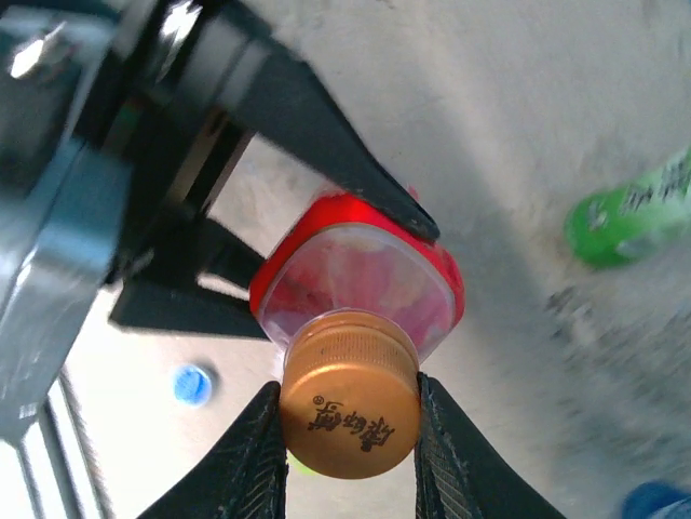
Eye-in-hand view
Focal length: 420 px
Operator: If depth keying removed only the more distant of the orange cap at (352,402) and the red bottle at (367,273), would the red bottle at (367,273) stay in the picture?
Robot: no
Operator: If a photographer sorted just the red bottle at (367,273) and the orange cap at (352,402) into near and far layers, would the orange cap at (352,402) go in the foreground or the background?
Robot: the foreground
